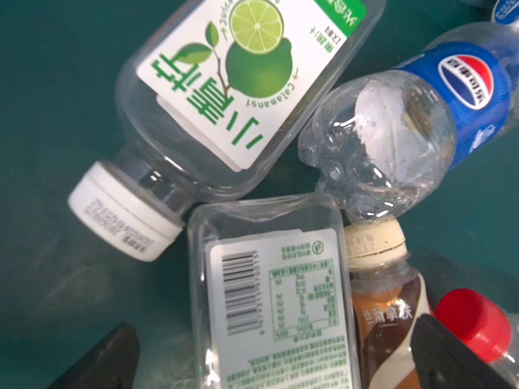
Operator: With the camera turning rightward, would whatever is at the centre of the current view leave the shot later or earlier than the brown bottle located at [387, 285]?
Robot: Earlier.
Operator: Taking the blue-labelled bottle located at [403, 121] as zero, is the gripper's sideways error toward the camera's right or left?
Robot: Left.
Operator: With a left-right mirroring error, which side of the gripper would the blue-labelled bottle located at [403, 121] show up on in the camera image, left or right?
Robot: Left.
Operator: Measuring distance in pixels from the image's bottom edge, which of the brown bottle located at [387, 285] or the blue-labelled bottle located at [403, 121] is farther?
Robot: The blue-labelled bottle.
